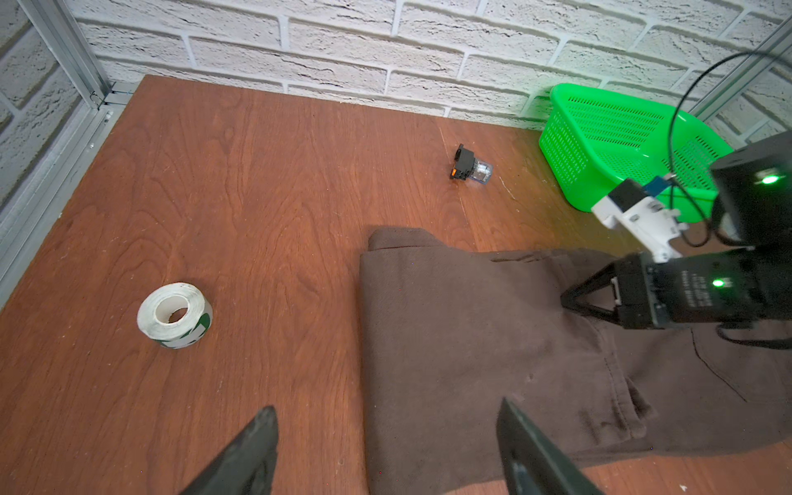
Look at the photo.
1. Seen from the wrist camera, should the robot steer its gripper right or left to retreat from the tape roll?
right
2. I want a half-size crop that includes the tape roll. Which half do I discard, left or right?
right
